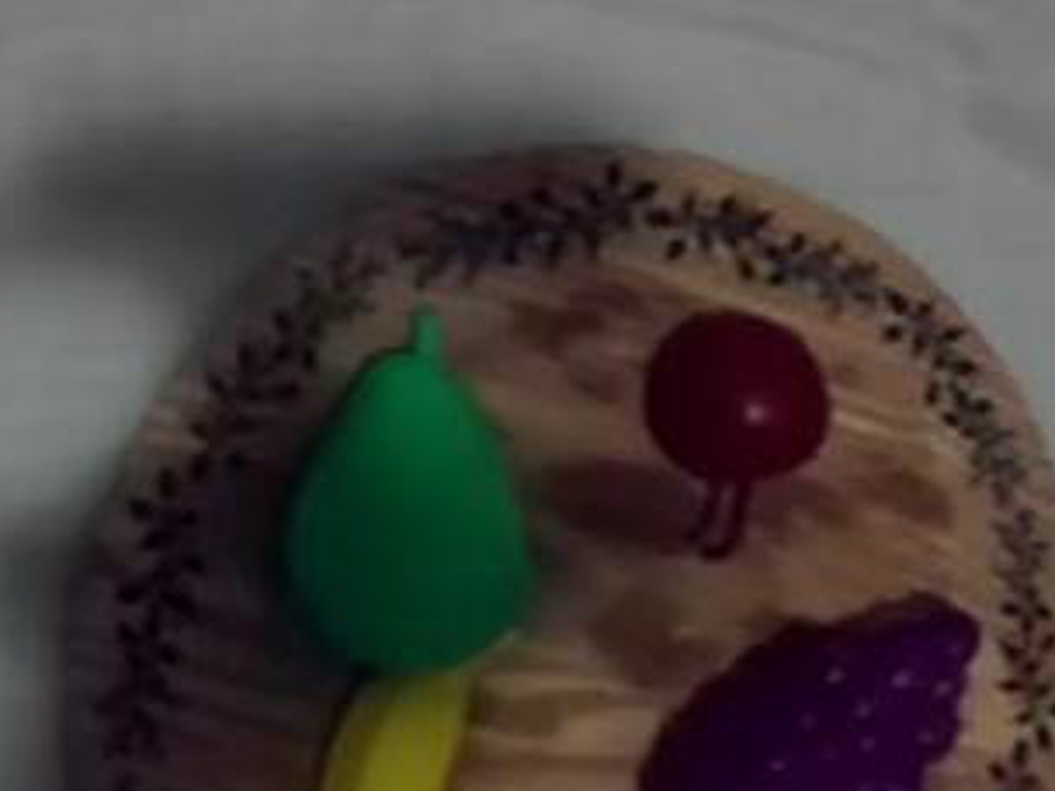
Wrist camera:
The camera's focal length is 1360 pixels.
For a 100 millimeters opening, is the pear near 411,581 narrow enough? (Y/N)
Y

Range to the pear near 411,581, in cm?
32.5 centimeters

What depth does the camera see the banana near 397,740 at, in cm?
33.9 centimeters

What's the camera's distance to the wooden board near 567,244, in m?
0.372 meters

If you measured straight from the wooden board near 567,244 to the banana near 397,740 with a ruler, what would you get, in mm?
145 millimeters

